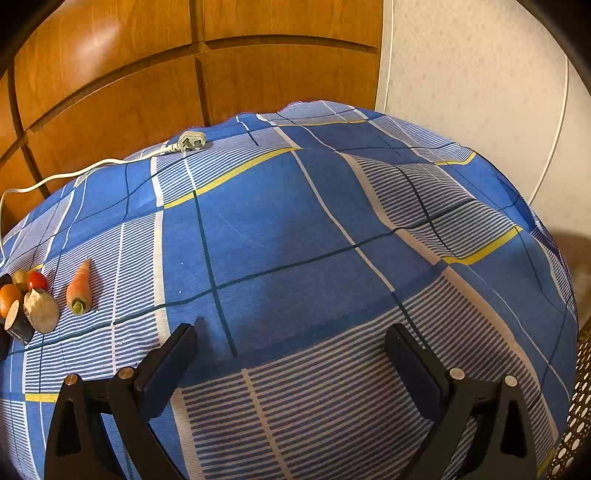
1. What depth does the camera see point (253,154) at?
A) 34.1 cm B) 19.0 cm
B) 19.0 cm
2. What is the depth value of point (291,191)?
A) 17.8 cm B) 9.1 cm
A) 17.8 cm
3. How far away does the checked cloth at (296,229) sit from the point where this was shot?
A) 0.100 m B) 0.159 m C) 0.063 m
B) 0.159 m
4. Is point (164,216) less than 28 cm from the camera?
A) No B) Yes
B) Yes
